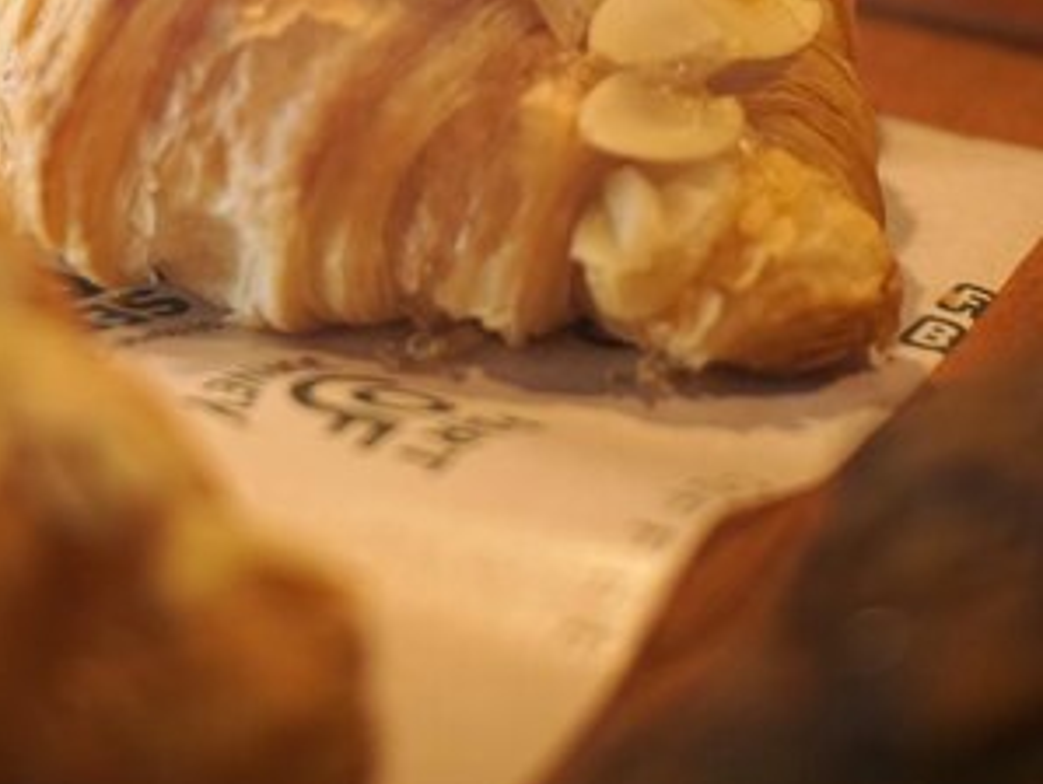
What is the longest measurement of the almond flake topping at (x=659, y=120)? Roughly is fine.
0.02 meters.
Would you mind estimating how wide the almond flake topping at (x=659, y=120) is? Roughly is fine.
0.01 meters.
